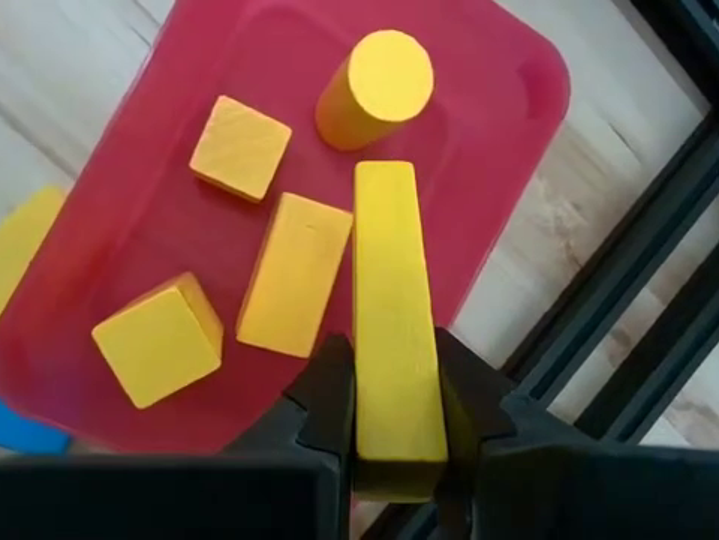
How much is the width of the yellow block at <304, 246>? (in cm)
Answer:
3.0
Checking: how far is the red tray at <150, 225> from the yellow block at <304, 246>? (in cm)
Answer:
7.0
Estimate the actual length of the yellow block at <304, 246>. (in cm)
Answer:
5.8
